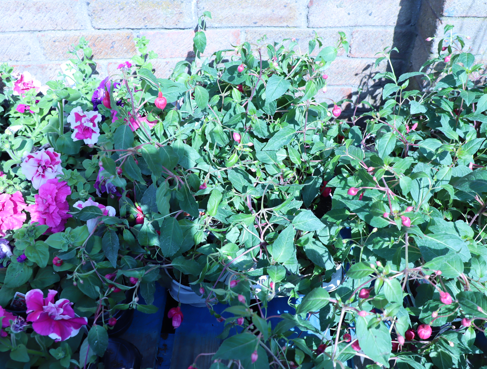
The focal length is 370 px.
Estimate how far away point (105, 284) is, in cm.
52.5
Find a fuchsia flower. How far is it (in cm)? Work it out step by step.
Location: (52, 316)
Opposite edges: (25, 297), (77, 333)
Size in pixels = sqrt((77 - 25)^2 + (333 - 297)^2) = 63 px
True size: about 8.3 cm
Distance from the camera = focal length * true size / size in pixels = 370 * 8.3 / 63 = 48.7 cm
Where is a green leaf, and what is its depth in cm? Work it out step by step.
Location: (284, 245)
Opposite edges: (277, 262), (292, 225)
Size in pixels = sqrt((292 - 277)^2 + (262 - 225)^2) = 40 px
True size: about 5.3 cm
Distance from the camera = focal length * true size / size in pixels = 370 * 5.3 / 40 = 49.0 cm
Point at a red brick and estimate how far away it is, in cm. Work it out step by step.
Location: (296, 34)
Opposite edges: (245, 34), (349, 35)
Size in pixels = sqrt((349 - 245)^2 + (35 - 34)^2) = 104 px
True size: about 21.6 cm
Distance from the camera = focal length * true size / size in pixels = 370 * 21.6 / 104 = 76.8 cm
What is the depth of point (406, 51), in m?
0.795
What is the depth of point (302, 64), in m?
0.646
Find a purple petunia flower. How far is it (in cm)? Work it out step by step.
Location: (105, 185)
Opposite edges: (96, 177), (120, 195)
Size in pixels = sqrt((120 - 96)^2 + (195 - 177)^2) = 30 px
True size: about 4.9 cm
Distance from the camera = focal length * true size / size in pixels = 370 * 4.9 / 30 = 60.4 cm
